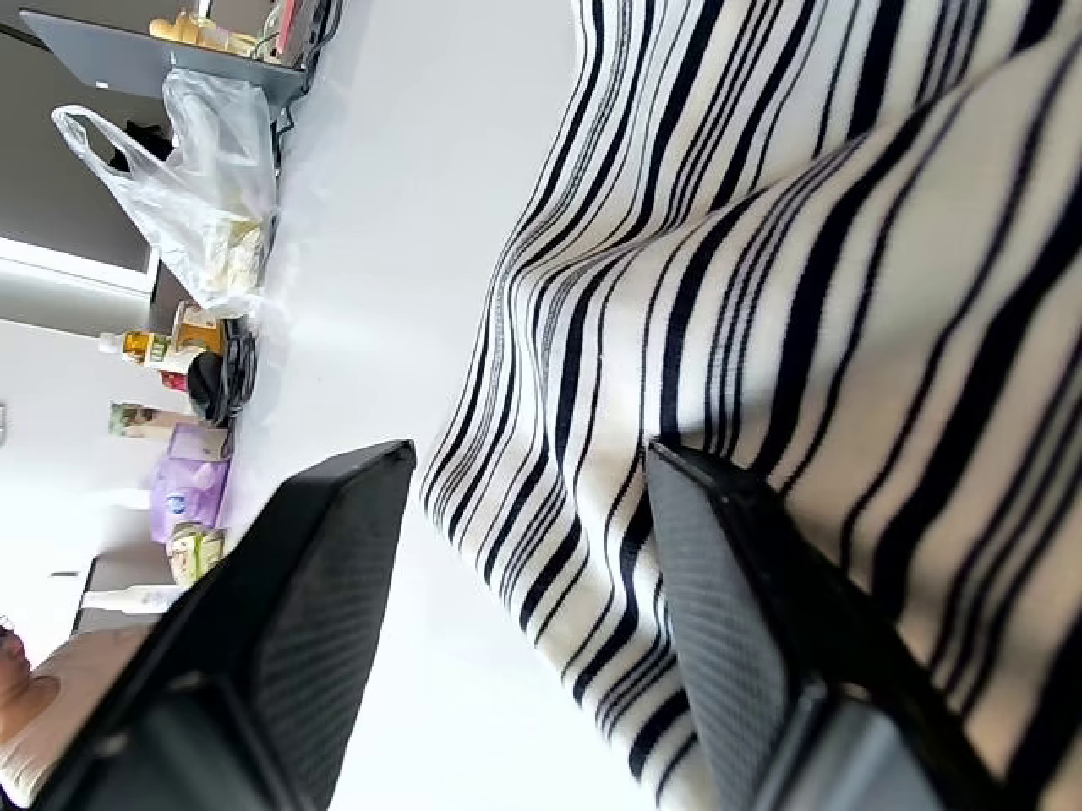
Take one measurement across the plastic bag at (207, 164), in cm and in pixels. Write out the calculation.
Physical span: about 20.2 cm
Edge pixels: (136, 223), (268, 114)
Span in pixels = sqrt((268 - 136)^2 + (223 - 114)^2) = 171 px
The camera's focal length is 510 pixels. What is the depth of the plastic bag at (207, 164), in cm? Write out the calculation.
Distance = focal length * physical span / span in pixels = 510 * 20.2 / 171 = 60.2 cm
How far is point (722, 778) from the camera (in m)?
0.068
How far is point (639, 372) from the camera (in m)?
0.108
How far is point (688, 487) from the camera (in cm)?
7.9
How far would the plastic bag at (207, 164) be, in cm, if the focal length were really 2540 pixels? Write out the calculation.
Distance = focal length * physical span / span in pixels = 2540 * 20.2 / 171 = 300.0 cm
